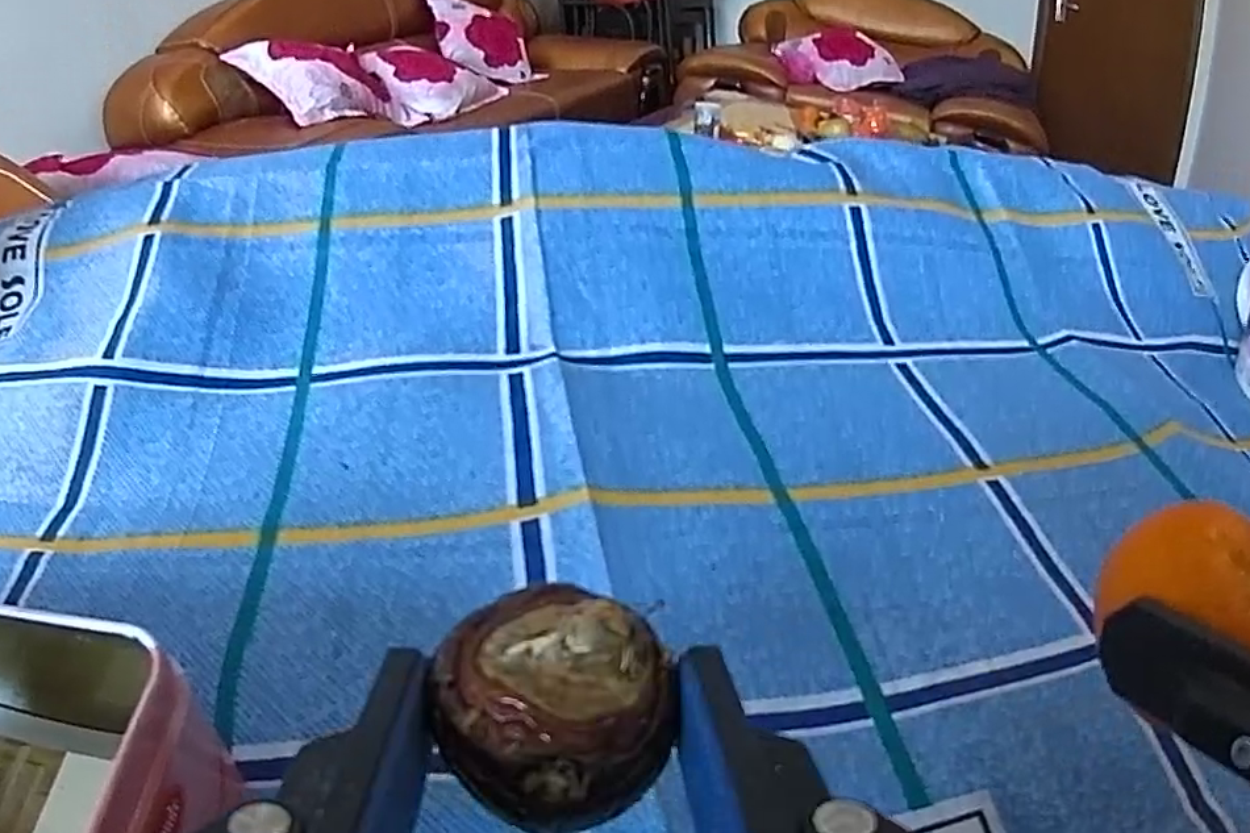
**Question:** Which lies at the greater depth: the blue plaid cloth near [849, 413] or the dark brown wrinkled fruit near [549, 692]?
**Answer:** The blue plaid cloth is further.

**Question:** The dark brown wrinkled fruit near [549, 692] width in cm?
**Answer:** 3.4 centimetres or so.

